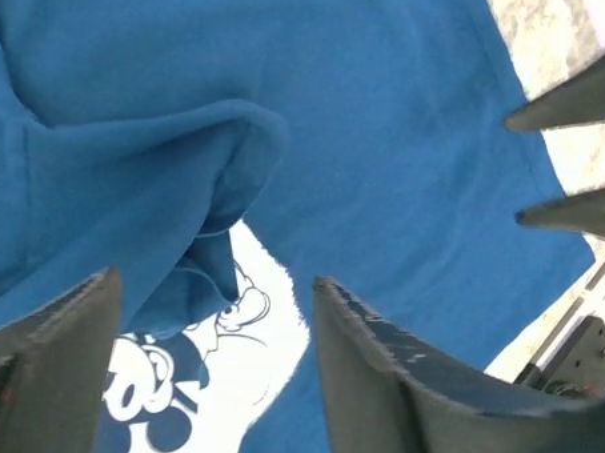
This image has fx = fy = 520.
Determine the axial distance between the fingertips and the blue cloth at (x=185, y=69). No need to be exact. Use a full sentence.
Along the gripper's pointing direction, the blue cloth lies ahead of the fingertips by 17 centimeters.

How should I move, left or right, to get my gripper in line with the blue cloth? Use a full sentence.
Horizontally, the blue cloth is offset from the gripper to the left.

